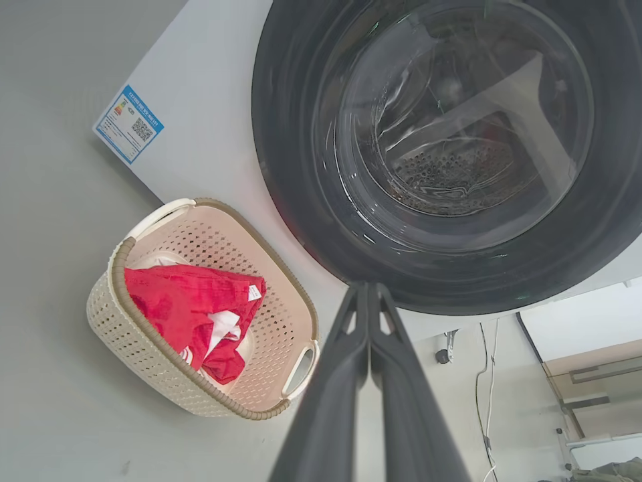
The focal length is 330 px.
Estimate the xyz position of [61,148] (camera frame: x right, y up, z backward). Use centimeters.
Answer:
(-36.5, 13.0, -50.5)

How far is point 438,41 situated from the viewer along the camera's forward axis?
351 millimetres

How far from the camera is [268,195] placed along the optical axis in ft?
1.609

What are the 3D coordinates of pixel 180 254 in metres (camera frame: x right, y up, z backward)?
(-0.219, -0.024, -0.548)

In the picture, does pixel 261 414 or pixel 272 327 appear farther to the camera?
pixel 272 327

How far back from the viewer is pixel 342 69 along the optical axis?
0.376 metres

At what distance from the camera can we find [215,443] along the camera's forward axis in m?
0.483

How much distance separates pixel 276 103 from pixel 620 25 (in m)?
0.334

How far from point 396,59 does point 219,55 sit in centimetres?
20.5

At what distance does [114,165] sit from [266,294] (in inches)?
12.33

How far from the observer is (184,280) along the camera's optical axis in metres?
0.453

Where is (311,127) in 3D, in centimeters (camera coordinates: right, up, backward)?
(-1.0, 13.2, -39.6)

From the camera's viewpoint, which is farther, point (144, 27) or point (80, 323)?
point (144, 27)

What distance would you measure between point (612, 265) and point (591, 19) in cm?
29.4

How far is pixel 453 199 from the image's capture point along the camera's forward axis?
0.439 meters

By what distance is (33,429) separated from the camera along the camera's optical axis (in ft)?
1.153

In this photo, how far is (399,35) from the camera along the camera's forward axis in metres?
0.356

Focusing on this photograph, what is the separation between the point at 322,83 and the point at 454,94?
0.154 m

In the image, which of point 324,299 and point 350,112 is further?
point 324,299

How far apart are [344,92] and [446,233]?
231 mm

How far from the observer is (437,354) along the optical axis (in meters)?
1.230
